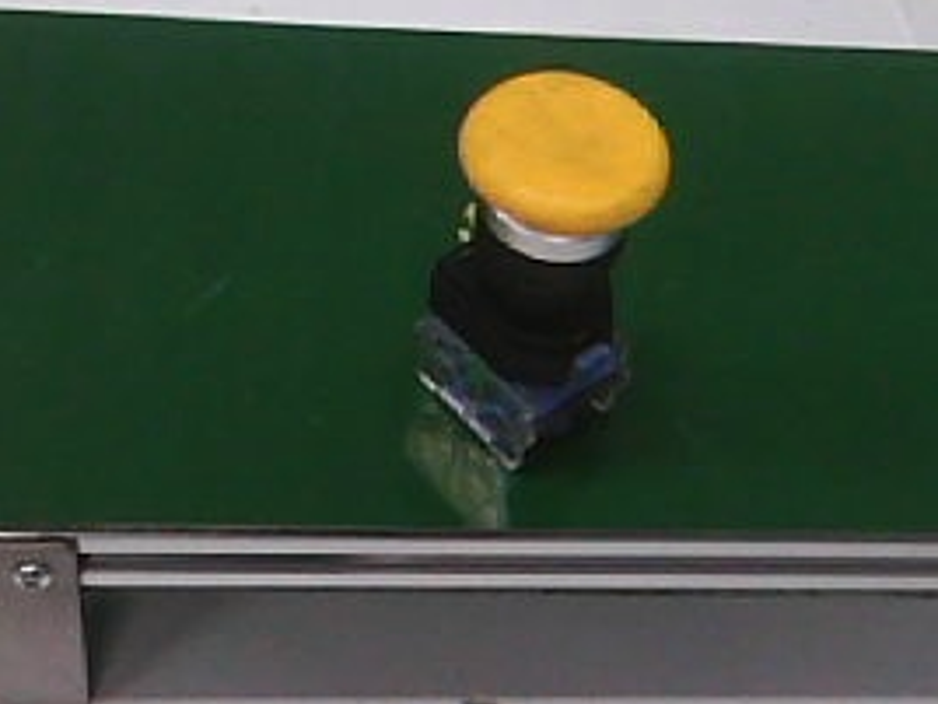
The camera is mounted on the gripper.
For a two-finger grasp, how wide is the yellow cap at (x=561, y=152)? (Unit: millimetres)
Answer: 38 millimetres
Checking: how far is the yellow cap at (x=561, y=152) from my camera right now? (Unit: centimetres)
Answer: 30.8 centimetres
